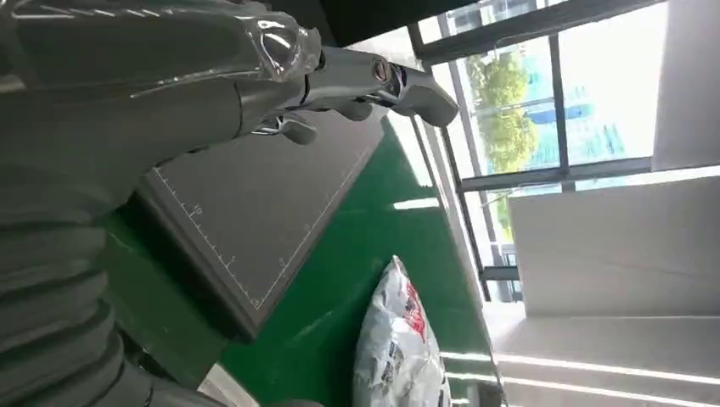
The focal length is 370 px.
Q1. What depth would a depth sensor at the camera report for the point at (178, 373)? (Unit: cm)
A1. 26.4 centimeters

